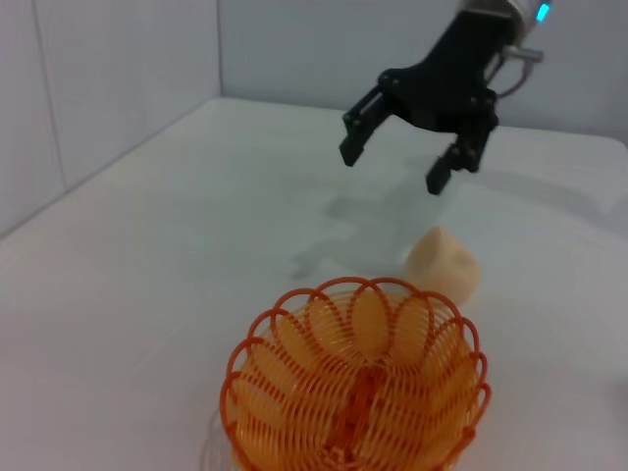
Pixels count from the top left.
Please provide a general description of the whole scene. An orange-red openwork basket with a looped rim stands on a white surface, with a small, pale beige object just behind it. A black robotic gripper with open jaws hangs above the surface at the upper right. Plain, pale walls or panels enclose the area at the left and at the back.
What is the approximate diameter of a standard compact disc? About 12 centimetres
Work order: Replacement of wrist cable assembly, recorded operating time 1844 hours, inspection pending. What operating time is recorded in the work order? The recorded operating time is 1844 hours.
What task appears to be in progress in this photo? A robot appears to be performing a pick-and-place task.
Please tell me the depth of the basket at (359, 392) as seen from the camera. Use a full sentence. The distance between the lens and the basket at (359, 392) is 33.8 cm.
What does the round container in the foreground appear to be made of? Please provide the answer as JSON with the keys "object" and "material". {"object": "round container", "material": "plastic"}
